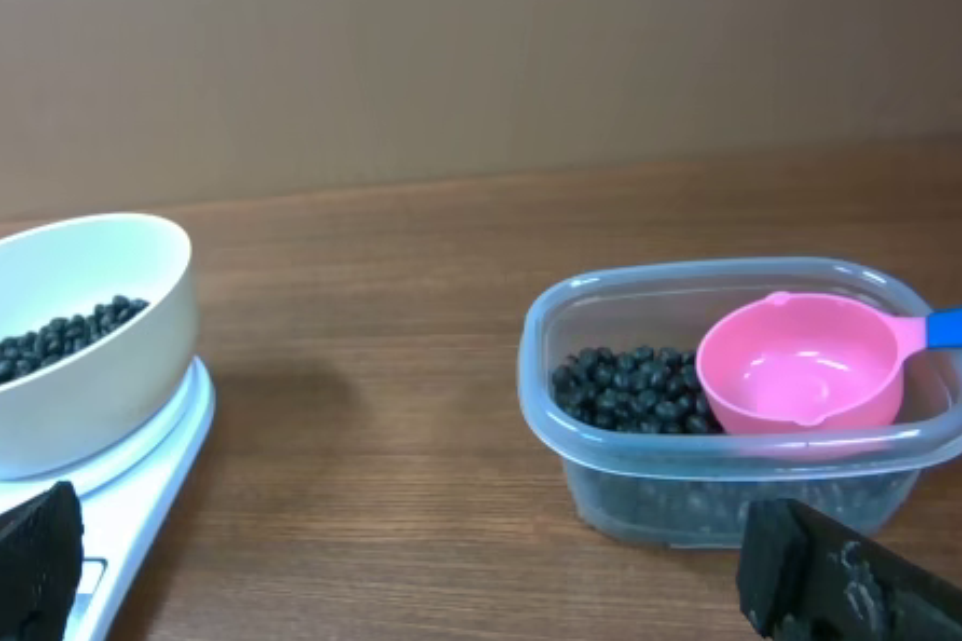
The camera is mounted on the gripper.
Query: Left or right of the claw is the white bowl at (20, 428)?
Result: Left.
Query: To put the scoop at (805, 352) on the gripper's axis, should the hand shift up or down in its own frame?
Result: Down.
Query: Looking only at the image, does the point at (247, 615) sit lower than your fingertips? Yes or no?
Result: Yes.
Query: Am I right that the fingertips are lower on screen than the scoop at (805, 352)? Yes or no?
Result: Yes.
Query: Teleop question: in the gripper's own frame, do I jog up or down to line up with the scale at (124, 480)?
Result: Down.
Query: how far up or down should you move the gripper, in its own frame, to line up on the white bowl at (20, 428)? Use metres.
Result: Down: 0.104 m.
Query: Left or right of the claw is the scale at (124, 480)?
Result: Left.
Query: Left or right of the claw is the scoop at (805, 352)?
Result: Right.
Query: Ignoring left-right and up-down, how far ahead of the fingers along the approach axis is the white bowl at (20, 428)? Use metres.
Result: 0.158 m.
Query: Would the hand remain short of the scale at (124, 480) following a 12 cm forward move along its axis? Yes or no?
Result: Yes.
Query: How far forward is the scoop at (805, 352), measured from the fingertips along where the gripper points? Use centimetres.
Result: 18.5 cm.
